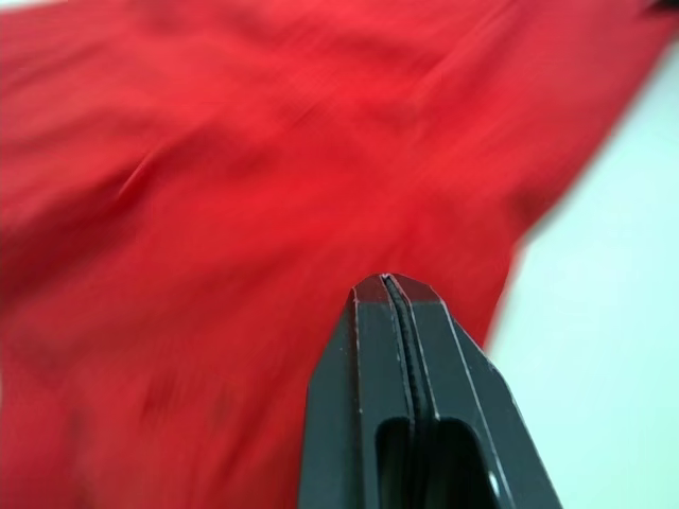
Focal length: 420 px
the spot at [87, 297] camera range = 5.0 in
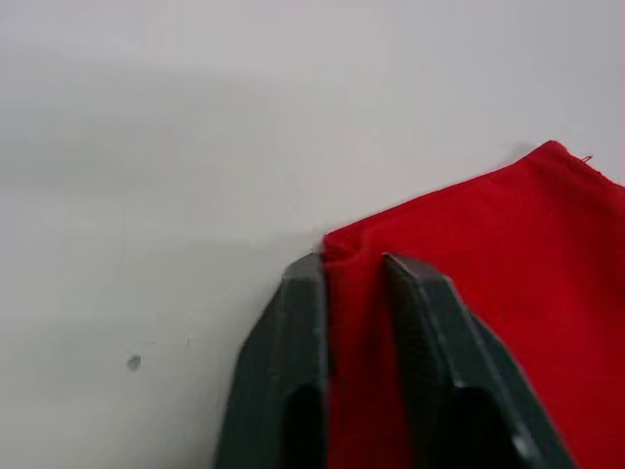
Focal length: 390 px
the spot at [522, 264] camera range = 4.4 in
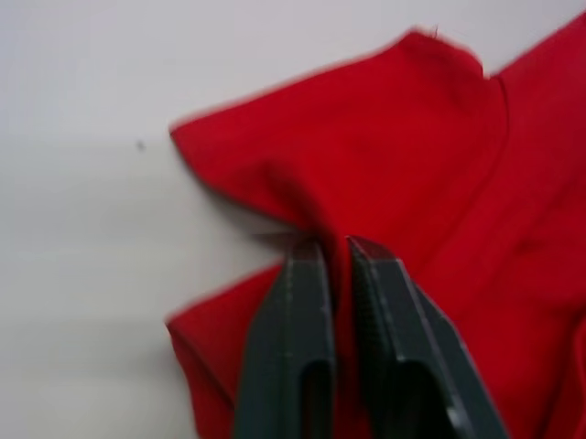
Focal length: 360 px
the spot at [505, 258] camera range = 4.2 in
